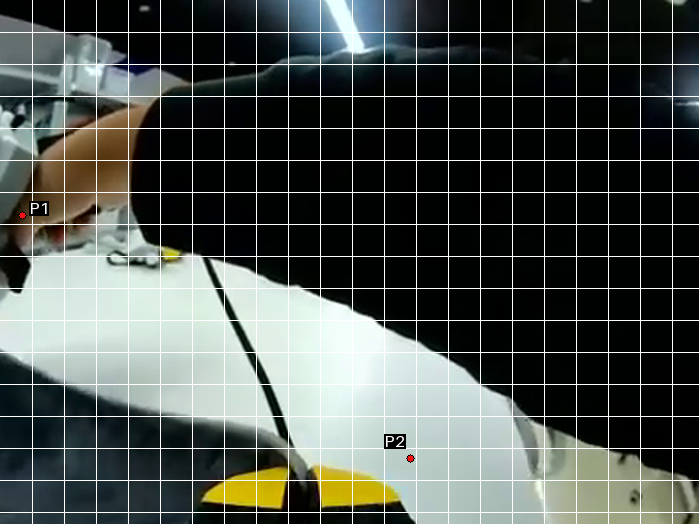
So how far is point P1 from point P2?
approx. 0.294 m
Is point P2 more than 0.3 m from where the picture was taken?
no
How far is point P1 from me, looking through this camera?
approx. 0.153 m
